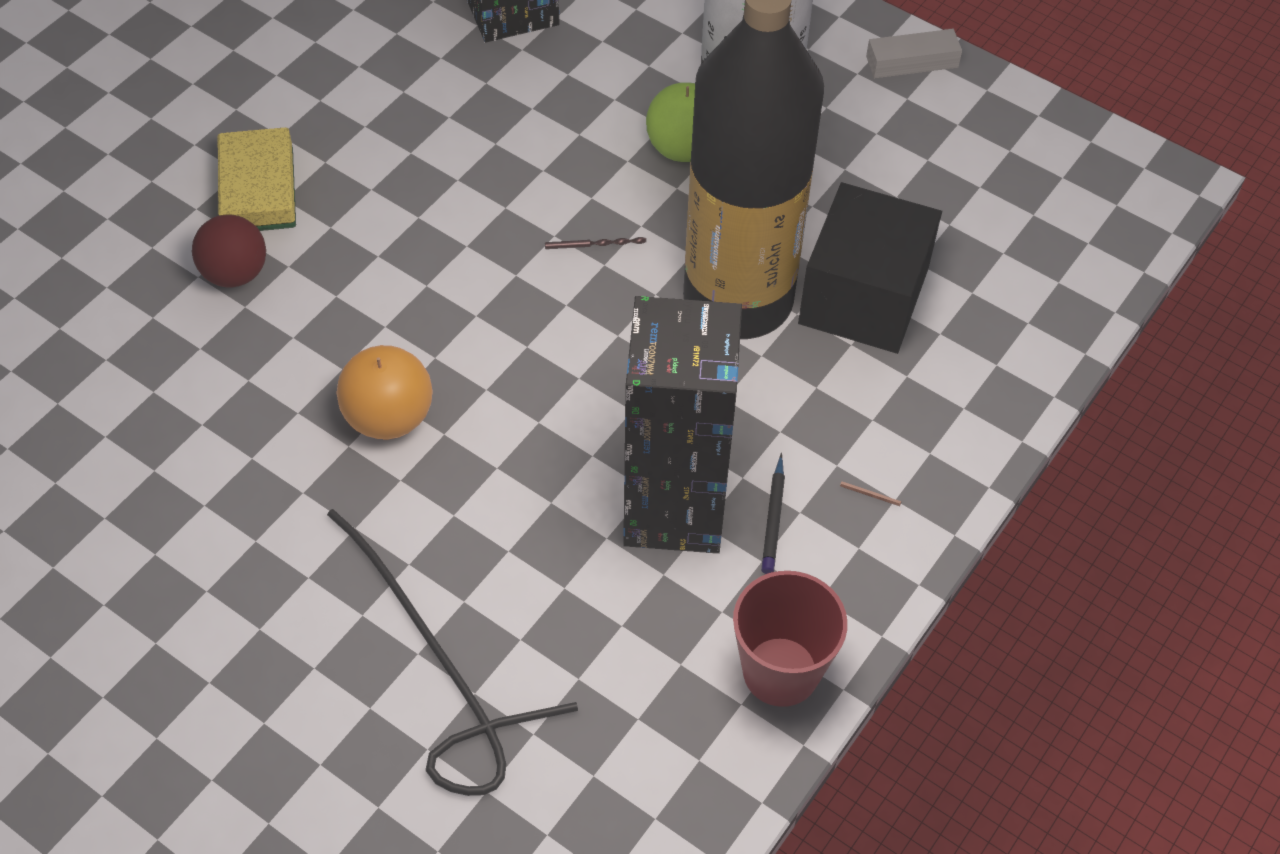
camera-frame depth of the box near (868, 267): 1.30 m.
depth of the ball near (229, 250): 1.33 m.
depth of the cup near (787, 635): 1.20 m.
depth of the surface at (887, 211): 1.33 m.
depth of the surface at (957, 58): 1.51 m.
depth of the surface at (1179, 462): 2.25 m.
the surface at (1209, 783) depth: 2.01 m.
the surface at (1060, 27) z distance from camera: 2.69 m.
